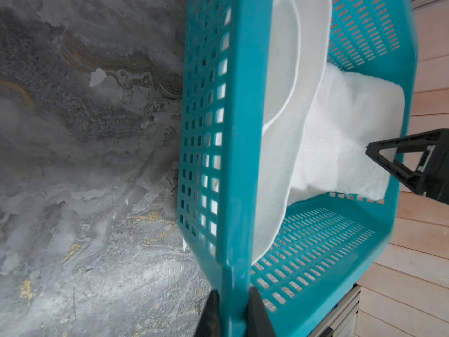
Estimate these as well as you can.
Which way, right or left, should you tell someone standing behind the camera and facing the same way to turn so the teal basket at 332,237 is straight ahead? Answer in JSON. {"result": "right"}
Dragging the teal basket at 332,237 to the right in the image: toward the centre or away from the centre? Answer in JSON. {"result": "away from the centre"}
